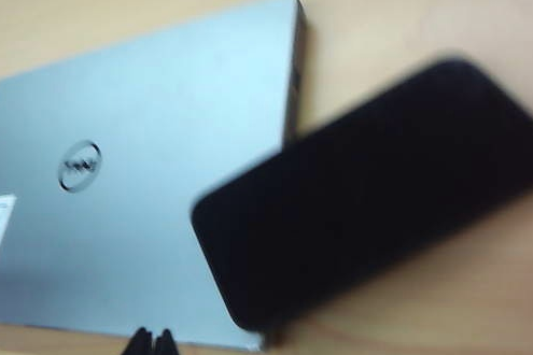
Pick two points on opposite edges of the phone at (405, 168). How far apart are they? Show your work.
Physical span ~ 16.2 cm
Edges: (214, 277), (516, 105)
Span in pixels = sqrt((516 - 214)**2 + (277 - 105)**2) = 348 px
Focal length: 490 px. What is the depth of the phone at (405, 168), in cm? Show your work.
Distance = focal length * physical span / span in pixels = 490 * 16.2 / 348 = 22.8 cm
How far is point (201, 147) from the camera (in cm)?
30.5
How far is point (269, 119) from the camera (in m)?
0.286
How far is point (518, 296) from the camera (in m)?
0.201
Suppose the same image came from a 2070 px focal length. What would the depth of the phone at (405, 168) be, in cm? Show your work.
Distance = focal length * physical span / span in pixels = 2070 * 16.2 / 348 = 96.4 cm
